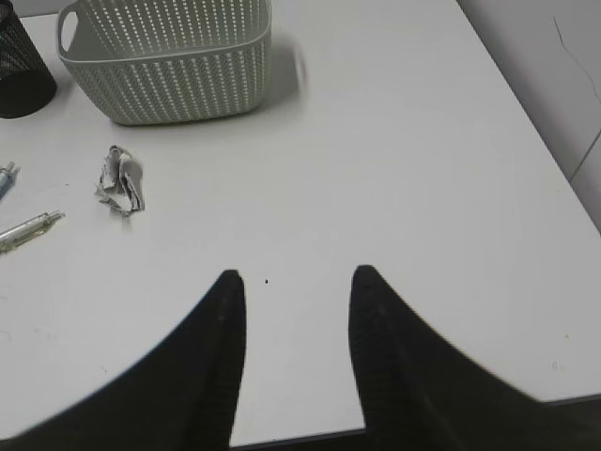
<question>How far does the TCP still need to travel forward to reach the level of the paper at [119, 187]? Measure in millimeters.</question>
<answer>310 mm.</answer>
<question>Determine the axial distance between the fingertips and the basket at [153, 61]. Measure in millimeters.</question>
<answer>338 mm.</answer>
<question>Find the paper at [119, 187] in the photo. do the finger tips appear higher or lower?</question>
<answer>Lower.</answer>
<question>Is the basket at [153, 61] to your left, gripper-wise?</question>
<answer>Yes.</answer>
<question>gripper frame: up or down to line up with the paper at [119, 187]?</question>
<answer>Down.</answer>
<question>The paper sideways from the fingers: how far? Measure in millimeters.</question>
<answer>Left 162 mm.</answer>
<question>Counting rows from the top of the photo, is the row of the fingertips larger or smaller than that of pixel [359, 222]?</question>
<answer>Larger.</answer>
